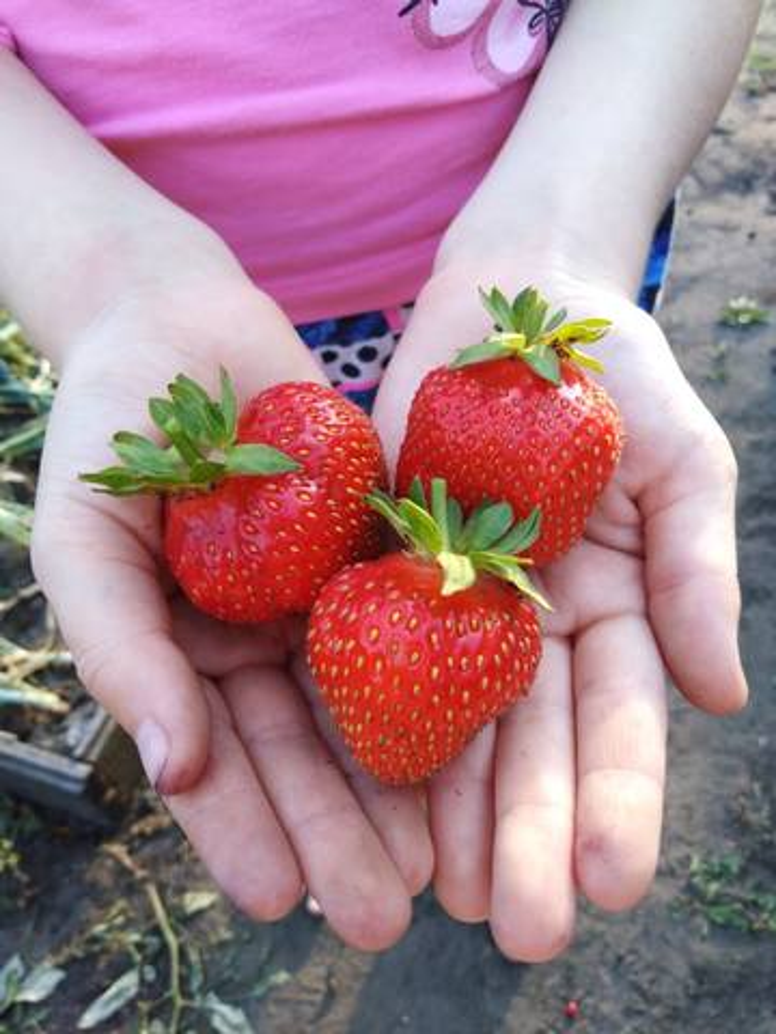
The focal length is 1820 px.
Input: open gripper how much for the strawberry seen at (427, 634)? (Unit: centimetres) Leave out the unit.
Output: 3.7
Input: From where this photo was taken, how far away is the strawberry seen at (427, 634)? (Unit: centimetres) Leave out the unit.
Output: 29.0
